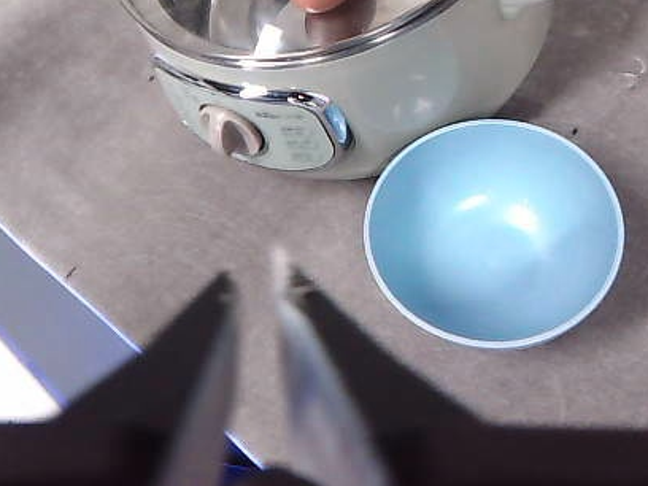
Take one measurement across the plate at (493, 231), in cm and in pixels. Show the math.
Real span ≈ 11.9 cm
Edges: (364, 234), (624, 234)
Span in the image = 624 − 364 = 260 px
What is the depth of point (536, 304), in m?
0.37
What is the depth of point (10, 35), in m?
0.62
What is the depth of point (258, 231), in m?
0.45
